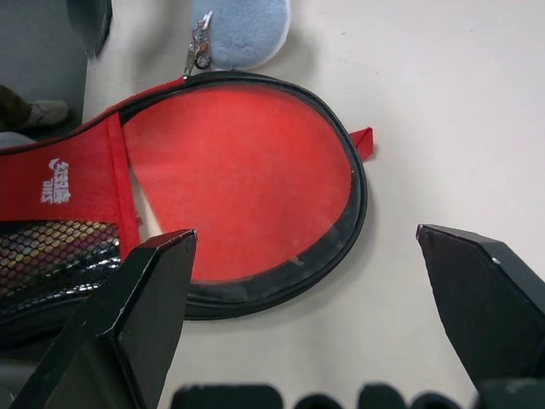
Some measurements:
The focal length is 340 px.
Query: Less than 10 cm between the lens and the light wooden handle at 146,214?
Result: No.
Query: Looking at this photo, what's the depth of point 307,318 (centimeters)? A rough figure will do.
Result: 20 cm.
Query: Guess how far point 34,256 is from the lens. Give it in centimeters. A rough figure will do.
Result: 19 cm.
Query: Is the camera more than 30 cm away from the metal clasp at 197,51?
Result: No.
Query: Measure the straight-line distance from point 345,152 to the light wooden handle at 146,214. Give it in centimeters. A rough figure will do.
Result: 14 cm.
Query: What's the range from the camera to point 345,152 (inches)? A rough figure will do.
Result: 9 in.
